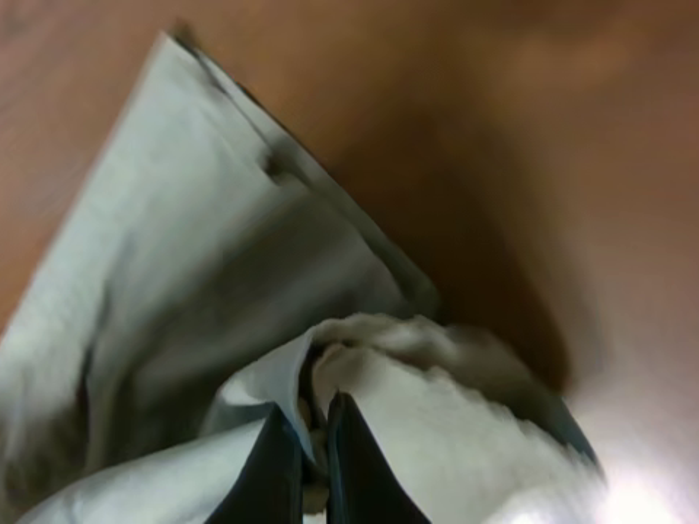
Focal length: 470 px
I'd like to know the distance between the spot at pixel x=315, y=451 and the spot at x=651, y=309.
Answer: about 20.2 cm
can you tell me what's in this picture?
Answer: a pale greyish cloth lies folded and rumpled on a shiny brown surface, with the dark tips of a gripper at the bottom edge.
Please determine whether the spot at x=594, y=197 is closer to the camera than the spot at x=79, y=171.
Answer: yep
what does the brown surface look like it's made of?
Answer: probably wood
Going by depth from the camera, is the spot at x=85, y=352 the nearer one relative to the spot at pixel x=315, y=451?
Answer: nope
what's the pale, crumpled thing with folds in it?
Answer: a piece of cloth
